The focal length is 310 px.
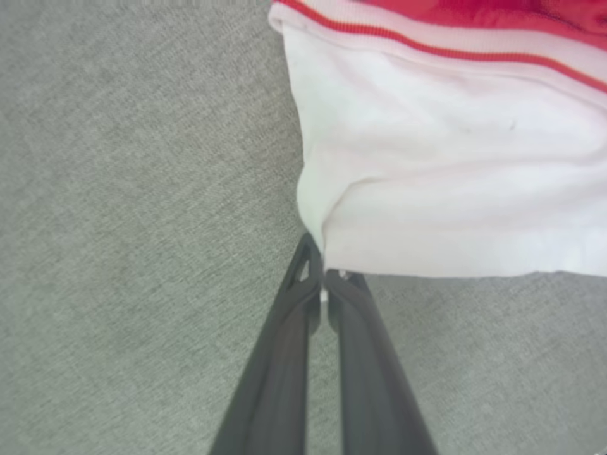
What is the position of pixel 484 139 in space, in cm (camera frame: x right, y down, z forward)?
(6.3, -3.1, 10.1)

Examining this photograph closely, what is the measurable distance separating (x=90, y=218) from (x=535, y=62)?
17.6cm

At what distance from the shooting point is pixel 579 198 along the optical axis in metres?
0.10

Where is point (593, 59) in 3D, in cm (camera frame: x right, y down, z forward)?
(9.8, -5.7, 9.0)

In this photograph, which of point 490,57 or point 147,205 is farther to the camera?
point 147,205

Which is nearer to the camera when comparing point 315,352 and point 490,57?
point 490,57

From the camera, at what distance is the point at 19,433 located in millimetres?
149

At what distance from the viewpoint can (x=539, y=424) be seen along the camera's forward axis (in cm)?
12.9

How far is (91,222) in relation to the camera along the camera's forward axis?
0.13 meters

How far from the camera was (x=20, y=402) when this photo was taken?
14.7 centimetres

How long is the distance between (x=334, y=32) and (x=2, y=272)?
6.55 inches

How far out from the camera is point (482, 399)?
128 mm

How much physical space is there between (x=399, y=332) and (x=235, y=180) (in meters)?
0.09

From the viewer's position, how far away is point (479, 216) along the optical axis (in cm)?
10.3

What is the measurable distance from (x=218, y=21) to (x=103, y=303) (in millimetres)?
120

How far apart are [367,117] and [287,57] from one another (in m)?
0.04

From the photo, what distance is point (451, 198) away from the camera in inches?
4.01

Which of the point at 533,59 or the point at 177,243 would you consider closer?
the point at 533,59

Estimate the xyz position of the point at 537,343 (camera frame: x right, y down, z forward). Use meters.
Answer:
(0.100, 0.050, 0.122)

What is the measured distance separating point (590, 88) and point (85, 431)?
245 millimetres

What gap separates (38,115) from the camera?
0.13 m
